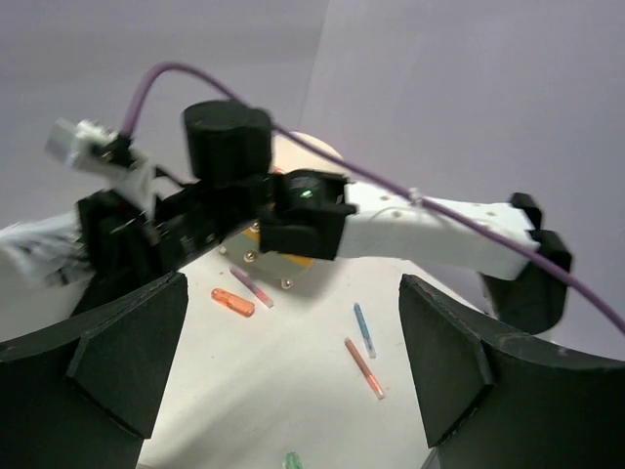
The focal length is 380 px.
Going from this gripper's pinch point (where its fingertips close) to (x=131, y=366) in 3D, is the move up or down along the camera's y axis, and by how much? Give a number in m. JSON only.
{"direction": "down", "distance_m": 0.018}

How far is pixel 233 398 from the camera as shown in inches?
23.06

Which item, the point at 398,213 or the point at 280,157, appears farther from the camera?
the point at 280,157

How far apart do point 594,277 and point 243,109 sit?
0.758 metres

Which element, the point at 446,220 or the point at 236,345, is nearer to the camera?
the point at 446,220

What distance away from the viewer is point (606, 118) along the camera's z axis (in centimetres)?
62.9

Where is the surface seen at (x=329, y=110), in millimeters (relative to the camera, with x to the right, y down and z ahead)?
(63, -329, 989)

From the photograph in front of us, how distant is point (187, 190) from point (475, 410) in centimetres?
29.1

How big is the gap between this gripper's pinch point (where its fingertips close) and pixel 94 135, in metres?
0.173

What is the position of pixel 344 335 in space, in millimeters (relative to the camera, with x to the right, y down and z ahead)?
(73, 182, 719)

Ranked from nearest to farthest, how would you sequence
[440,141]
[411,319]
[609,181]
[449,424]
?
[449,424], [411,319], [609,181], [440,141]

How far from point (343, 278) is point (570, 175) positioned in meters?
0.471

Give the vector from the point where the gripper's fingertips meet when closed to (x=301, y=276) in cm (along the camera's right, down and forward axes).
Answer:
(-0.3, 6.2, 66.0)

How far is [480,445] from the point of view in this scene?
7.9 cm

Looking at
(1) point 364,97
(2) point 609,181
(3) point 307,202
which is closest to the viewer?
(3) point 307,202

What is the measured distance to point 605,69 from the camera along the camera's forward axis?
0.608 metres

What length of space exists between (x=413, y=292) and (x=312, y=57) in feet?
3.115

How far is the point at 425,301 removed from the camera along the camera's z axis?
116 mm

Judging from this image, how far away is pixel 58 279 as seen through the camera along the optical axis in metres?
0.268

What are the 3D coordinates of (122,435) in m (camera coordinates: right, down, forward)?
(-0.048, 0.052, 0.099)

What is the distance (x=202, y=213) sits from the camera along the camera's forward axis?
1.048 ft

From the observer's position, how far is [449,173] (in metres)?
0.841

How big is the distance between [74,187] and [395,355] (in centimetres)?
66.2

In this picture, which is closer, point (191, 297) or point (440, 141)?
point (191, 297)

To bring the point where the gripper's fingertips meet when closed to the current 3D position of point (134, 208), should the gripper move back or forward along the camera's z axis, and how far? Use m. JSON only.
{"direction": "forward", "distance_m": 0.129}

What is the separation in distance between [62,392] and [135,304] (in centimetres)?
3.4

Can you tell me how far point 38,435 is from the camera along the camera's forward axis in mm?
70
